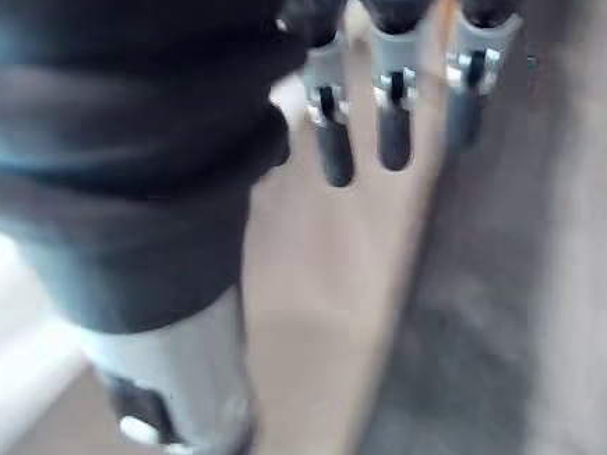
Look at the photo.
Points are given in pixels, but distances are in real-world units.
How distant is the point at (129, 282) from the point at (288, 11)?
6.7 centimetres.

Which one is more distant from the lens: the point at (288, 11) or the point at (565, 447)?
The point at (565, 447).

The point at (581, 175) vs the point at (196, 260), which is nearer the lens?
The point at (196, 260).

How far are the point at (581, 175) and the point at (196, 260) from each other?
76.6 centimetres.

